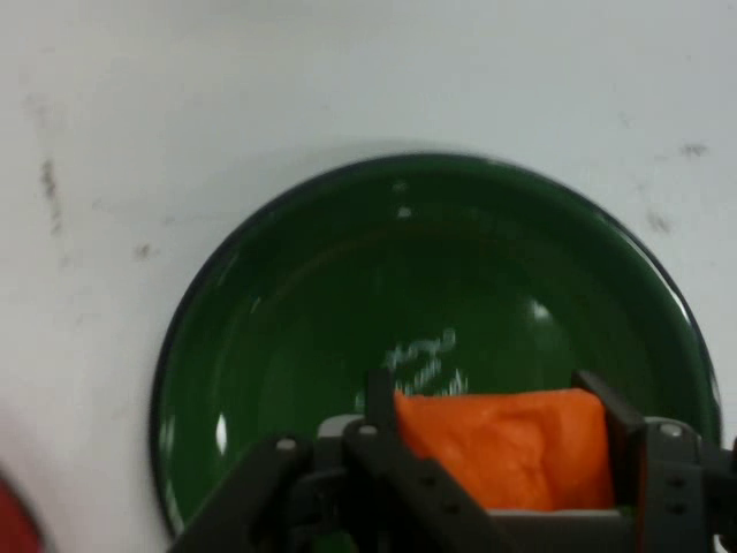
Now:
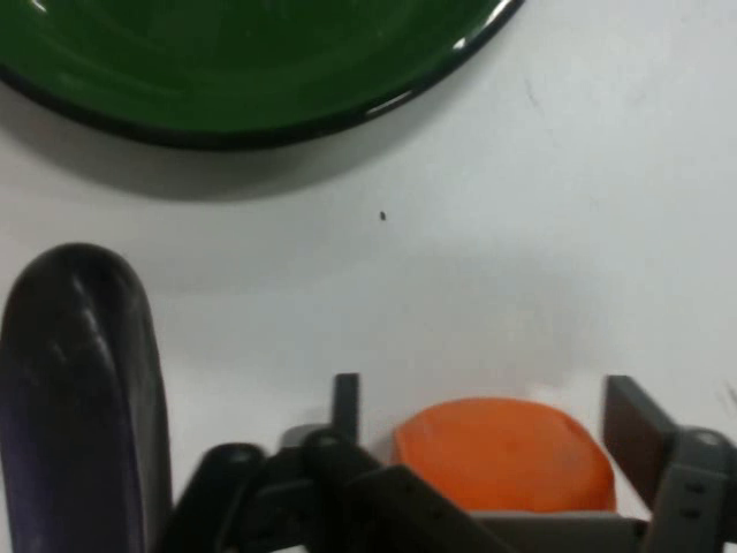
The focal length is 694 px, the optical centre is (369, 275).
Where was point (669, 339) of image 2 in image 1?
out of view
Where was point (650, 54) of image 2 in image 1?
out of view
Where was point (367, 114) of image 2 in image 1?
out of view
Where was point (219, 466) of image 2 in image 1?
on the gripper
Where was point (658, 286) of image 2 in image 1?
out of view
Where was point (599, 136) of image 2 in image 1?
out of view
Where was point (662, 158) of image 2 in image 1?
out of view
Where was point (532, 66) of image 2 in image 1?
out of view
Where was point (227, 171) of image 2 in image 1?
out of view
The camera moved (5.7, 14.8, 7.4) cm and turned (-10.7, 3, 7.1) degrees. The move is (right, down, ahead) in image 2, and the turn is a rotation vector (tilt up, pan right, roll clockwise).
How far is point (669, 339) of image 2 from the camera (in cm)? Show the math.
Match in image 1: out of view, so can't triangulate
Estimated depth ≈ 23.1 cm
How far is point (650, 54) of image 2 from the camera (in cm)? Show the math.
Match in image 1: out of view, so can't triangulate
Estimated depth ≈ 23.5 cm
